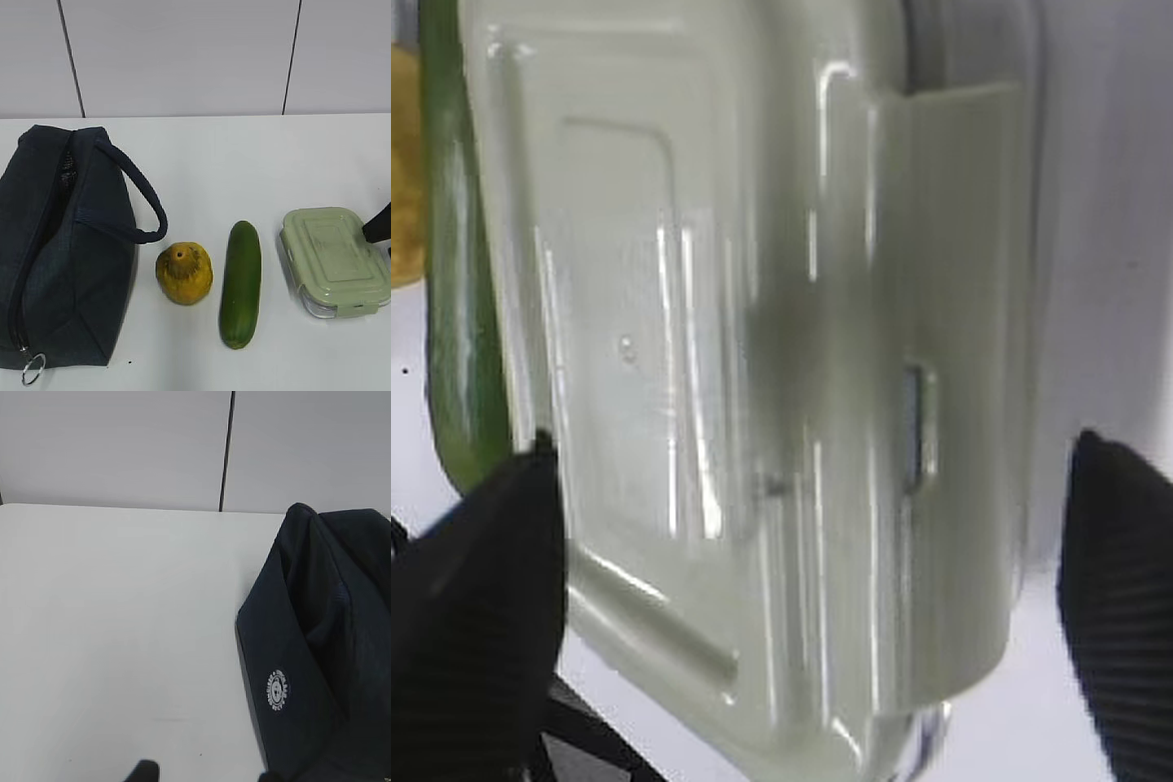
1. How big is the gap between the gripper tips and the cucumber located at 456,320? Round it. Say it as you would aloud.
Fifteen centimetres
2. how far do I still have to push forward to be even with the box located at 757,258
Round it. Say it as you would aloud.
Two centimetres
